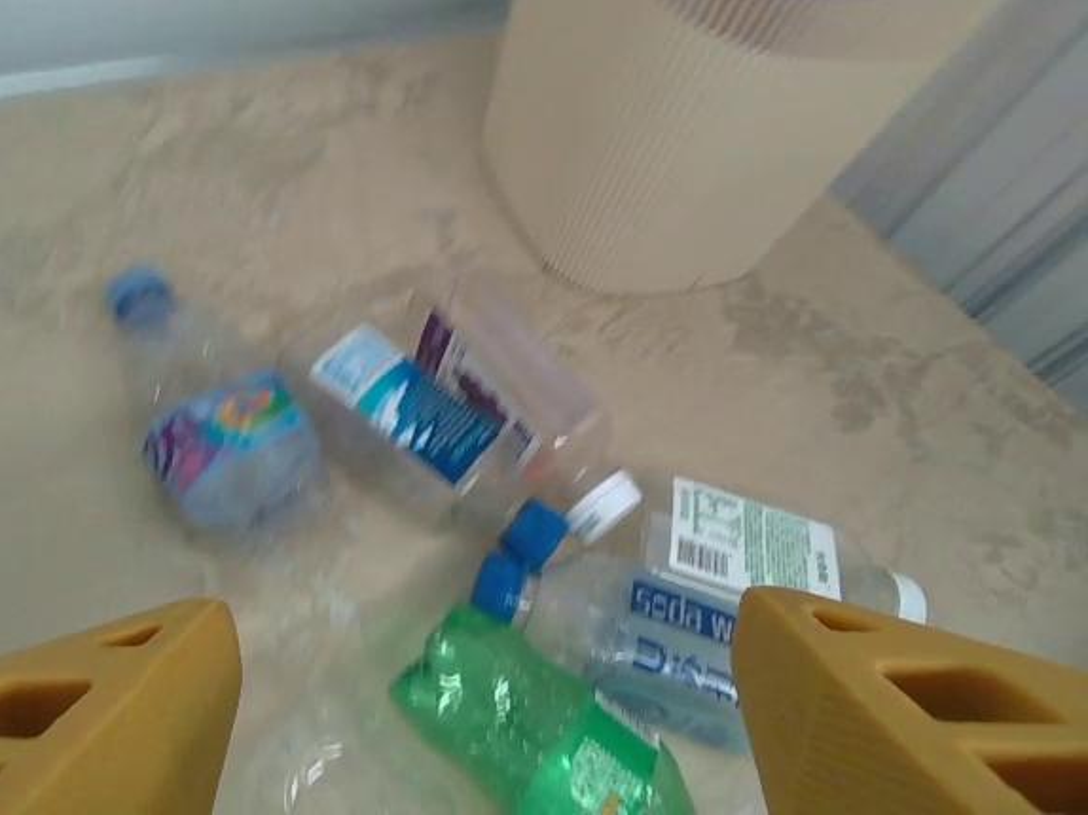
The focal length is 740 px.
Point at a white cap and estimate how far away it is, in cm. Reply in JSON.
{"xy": [598, 512], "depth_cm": 35.7}
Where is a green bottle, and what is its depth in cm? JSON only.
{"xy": [533, 734], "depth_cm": 28.0}
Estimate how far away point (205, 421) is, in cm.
32.6
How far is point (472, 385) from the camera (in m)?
0.39
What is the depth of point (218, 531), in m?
0.32
